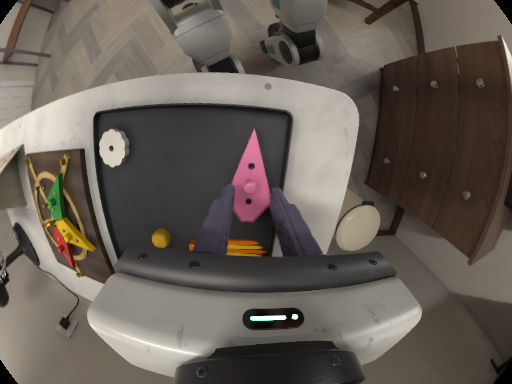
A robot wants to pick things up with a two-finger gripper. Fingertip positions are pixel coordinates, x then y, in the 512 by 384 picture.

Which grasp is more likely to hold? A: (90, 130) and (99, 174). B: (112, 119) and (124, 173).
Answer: B

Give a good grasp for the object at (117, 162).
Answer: [[111, 122], [119, 171]]

